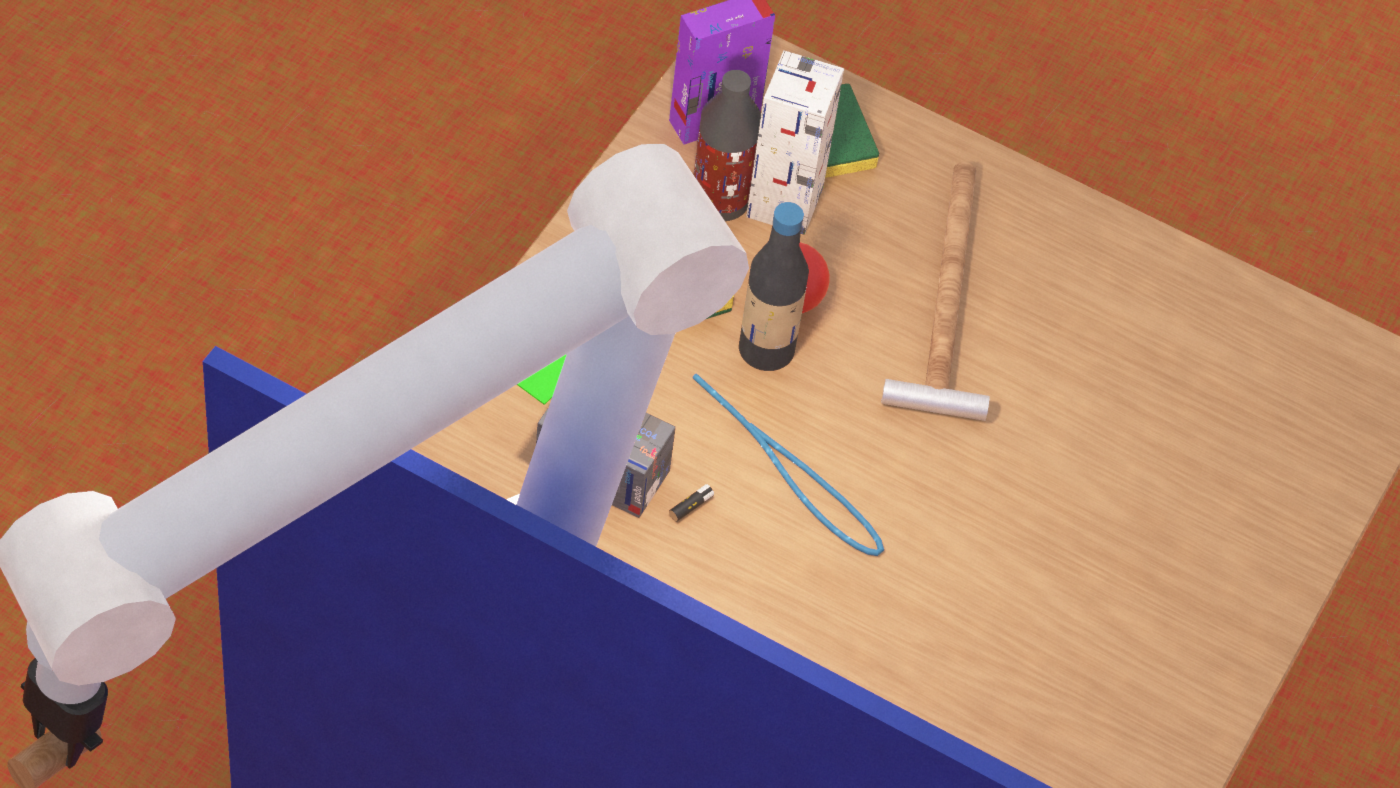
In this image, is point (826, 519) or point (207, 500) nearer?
point (207, 500)

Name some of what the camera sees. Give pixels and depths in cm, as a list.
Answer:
- hammer (945, 318): 362.2 cm
- bottle (728, 145): 359.9 cm

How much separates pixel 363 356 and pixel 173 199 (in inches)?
14.09

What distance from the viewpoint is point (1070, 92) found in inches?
187.66

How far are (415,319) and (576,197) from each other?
160.5 centimetres

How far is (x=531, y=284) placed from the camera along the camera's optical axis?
284.0 cm

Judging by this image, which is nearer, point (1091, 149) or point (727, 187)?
point (727, 187)

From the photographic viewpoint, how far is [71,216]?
4505mm

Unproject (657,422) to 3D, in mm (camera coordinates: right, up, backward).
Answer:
(-43, -29, -3447)

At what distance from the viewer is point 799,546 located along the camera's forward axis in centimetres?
347.4

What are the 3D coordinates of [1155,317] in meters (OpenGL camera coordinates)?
(0.490, 0.082, -3.678)

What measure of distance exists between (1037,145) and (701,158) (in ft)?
3.82

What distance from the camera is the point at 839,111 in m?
3.77

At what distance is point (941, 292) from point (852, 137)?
0.733ft

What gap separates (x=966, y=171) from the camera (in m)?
3.74

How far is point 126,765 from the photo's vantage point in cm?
404.8

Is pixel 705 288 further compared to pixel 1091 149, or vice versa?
pixel 1091 149

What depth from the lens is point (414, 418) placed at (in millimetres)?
2835
